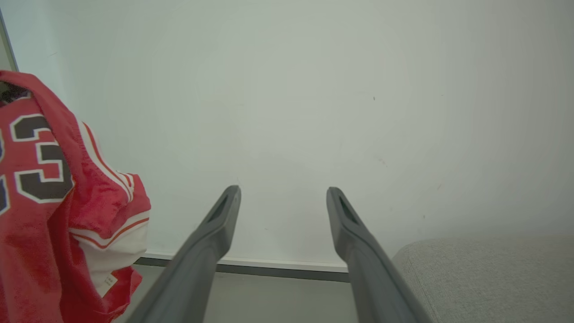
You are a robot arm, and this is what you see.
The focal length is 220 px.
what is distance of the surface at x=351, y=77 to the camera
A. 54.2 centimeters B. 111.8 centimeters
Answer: A
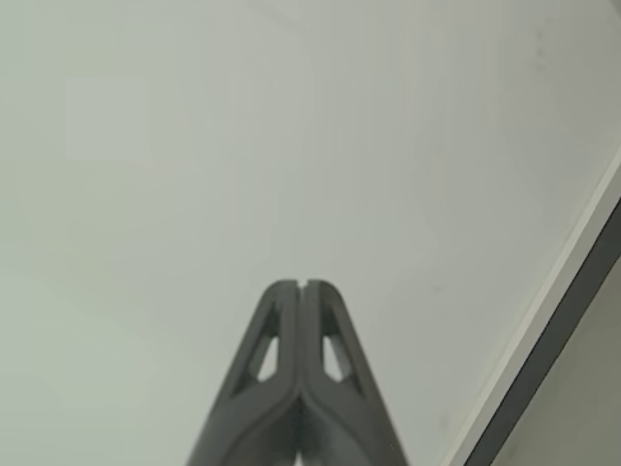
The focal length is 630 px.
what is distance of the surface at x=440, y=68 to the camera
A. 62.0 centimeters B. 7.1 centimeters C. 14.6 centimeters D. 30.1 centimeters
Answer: A
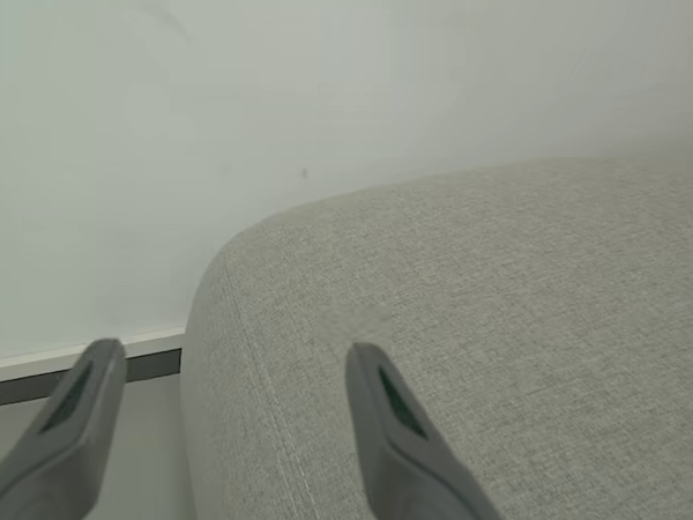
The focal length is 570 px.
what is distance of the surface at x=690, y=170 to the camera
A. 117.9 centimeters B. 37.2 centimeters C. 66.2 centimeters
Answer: B
